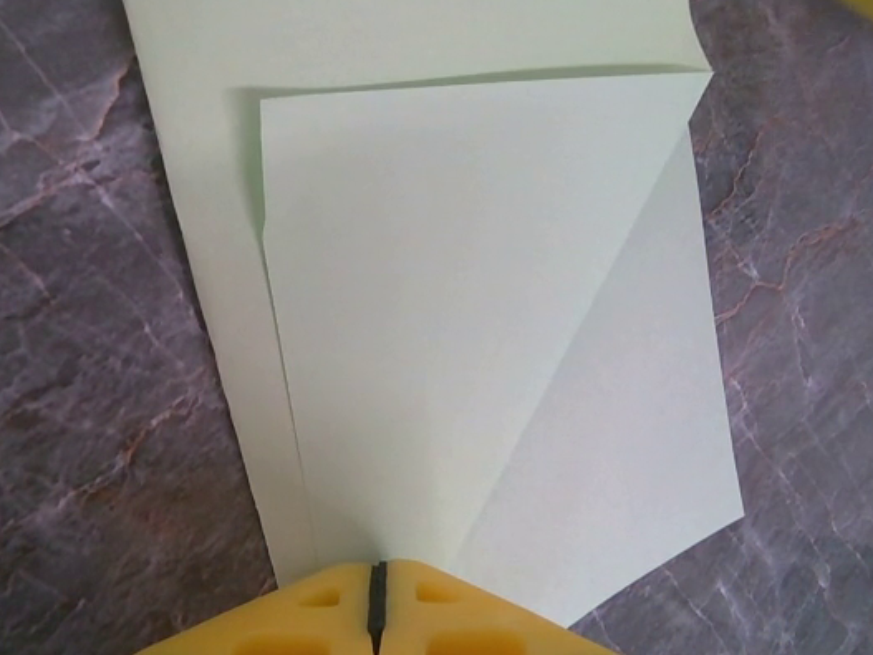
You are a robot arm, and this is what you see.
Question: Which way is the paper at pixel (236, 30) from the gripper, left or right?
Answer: Left, I think.

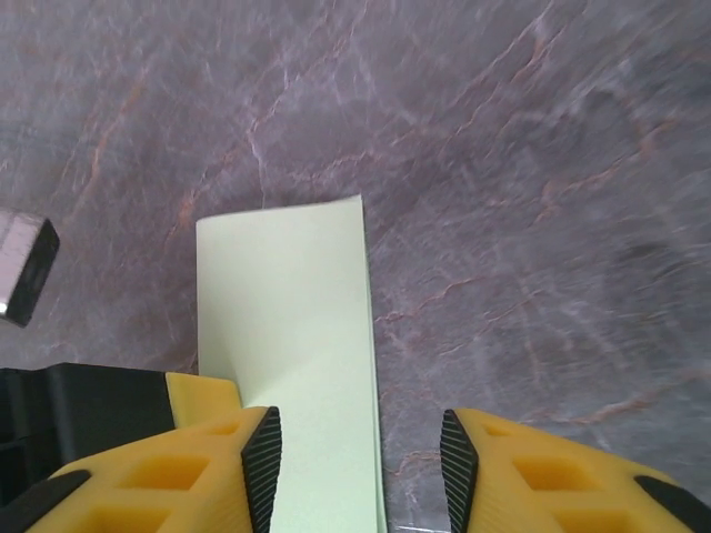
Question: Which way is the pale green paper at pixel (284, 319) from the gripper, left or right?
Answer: Left, I think.

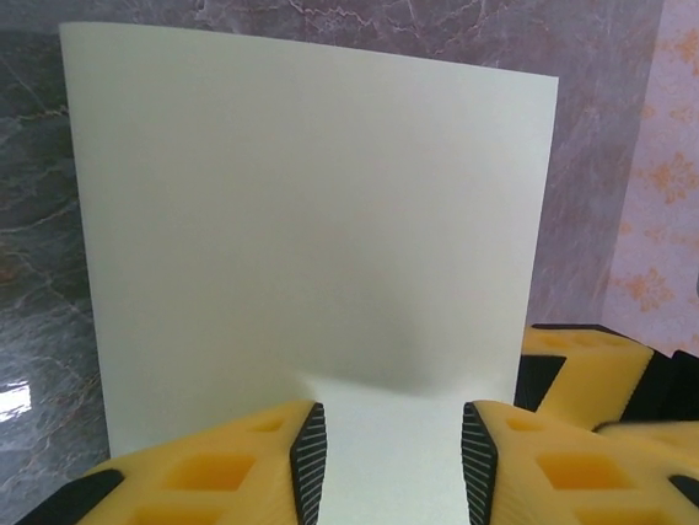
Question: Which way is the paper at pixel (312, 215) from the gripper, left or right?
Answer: Left, I think.

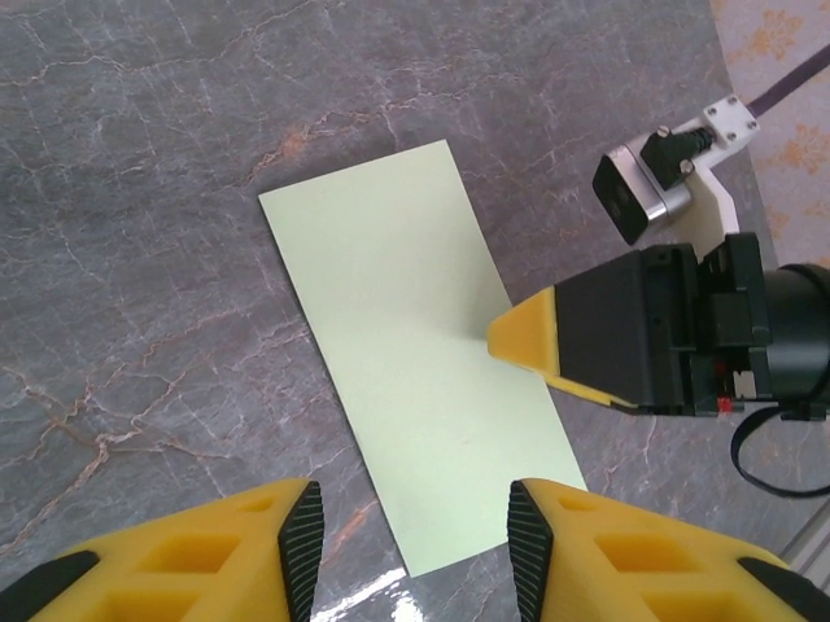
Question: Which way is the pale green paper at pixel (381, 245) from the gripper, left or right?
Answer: Left, I think.

